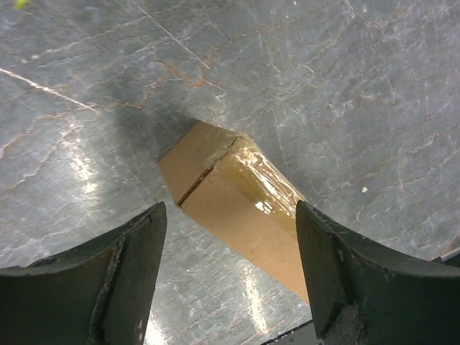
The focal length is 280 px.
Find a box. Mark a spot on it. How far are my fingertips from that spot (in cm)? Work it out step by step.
Where the fingertips would meet: at (229, 210), depth ≈ 14.9 cm
Box: at (219, 176), depth ≈ 14.9 cm
Forward = object depth - fingertip depth = 14.9 - 14.9 = 0.0 cm
Right of the fingertips ≈ -0.5 cm
Down from the fingertips ≈ -1.8 cm
Straight-line distance = sqrt(forward^2 + right^2 + down^2) = sqrt(0.0^2 + (-0.5)^2 + (-1.8)^2) = 1.9 cm
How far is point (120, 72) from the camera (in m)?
0.201
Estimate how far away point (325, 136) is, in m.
0.276
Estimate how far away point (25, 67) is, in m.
0.182
